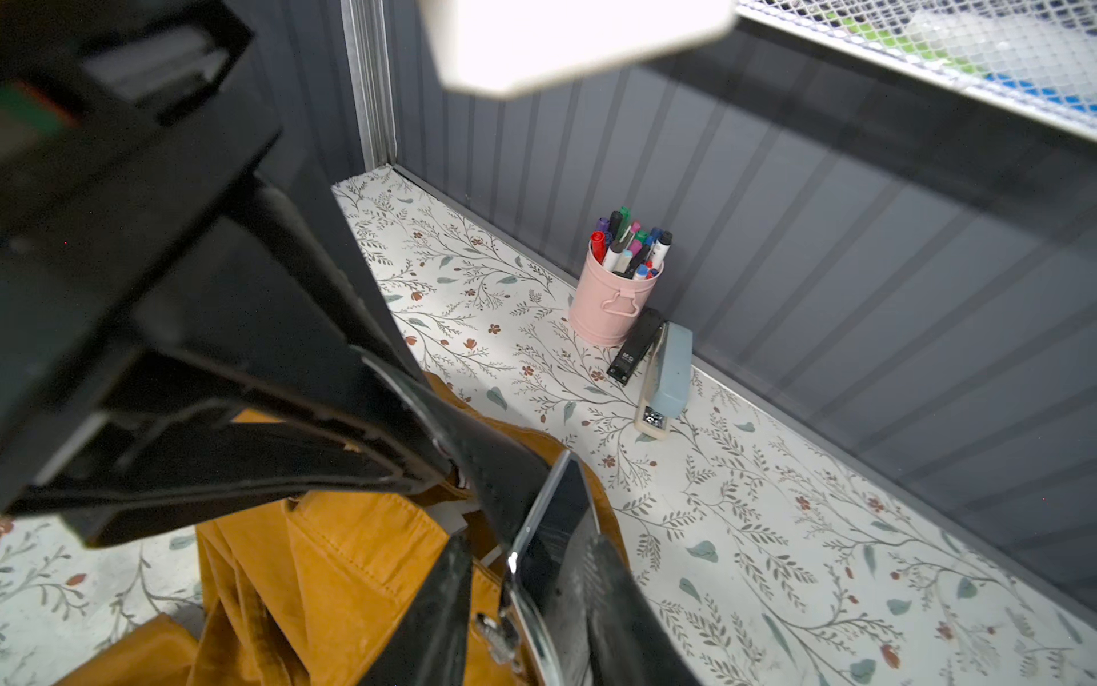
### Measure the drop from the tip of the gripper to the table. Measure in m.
0.285 m

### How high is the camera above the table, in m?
0.388 m

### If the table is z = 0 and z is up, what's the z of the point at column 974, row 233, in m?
0.254 m

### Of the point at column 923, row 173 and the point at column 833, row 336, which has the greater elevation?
the point at column 923, row 173

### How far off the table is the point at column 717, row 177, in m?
0.208 m

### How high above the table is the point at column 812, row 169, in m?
0.250 m

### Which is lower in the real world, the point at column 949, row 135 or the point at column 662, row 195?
the point at column 662, row 195

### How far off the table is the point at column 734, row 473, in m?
0.000 m

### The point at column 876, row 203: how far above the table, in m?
0.245 m

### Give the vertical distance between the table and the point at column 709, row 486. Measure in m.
0.000 m

